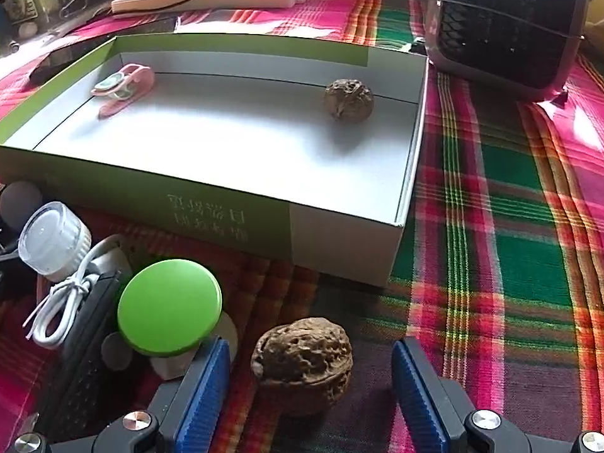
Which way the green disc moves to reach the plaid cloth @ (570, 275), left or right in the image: right.
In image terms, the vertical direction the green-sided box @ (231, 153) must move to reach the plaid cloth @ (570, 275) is down.
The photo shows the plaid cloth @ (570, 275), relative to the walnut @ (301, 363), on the right.
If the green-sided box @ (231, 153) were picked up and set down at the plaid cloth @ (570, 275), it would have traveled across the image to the right.
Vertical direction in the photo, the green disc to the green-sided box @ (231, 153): up.
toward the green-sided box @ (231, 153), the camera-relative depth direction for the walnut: farther
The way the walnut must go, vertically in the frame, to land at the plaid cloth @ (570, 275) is up.
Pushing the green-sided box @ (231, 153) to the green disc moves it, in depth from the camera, closer
